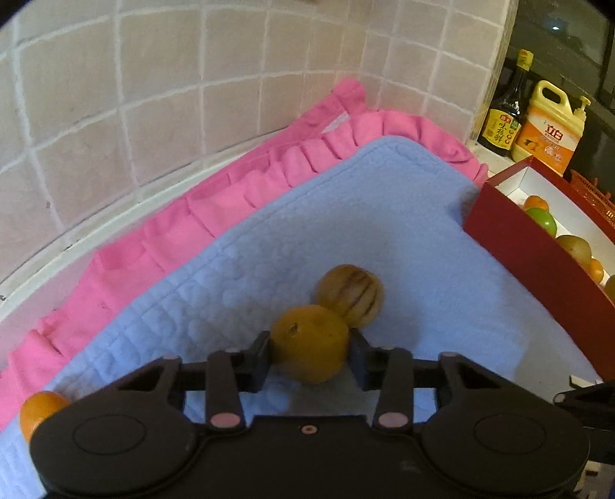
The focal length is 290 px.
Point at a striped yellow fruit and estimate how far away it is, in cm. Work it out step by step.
Pixel: (351, 294)
Opposite edges: (324, 275), (378, 312)
Span in the image = √((378 − 324)² + (312 − 275)²) = 65 px
True span ≈ 4.0 cm
Distance from the camera = focal length × true span ÷ span in the image = 290 × 4.0 ÷ 65 = 17.8 cm
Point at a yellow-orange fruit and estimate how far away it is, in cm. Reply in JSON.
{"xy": [310, 342], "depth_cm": 12.6}
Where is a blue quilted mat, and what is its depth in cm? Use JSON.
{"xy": [423, 230], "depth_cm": 26.8}
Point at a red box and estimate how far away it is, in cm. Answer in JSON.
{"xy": [538, 261], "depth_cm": 21.8}
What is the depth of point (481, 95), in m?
0.29
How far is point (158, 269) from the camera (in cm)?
19.4
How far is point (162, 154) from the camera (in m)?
0.21
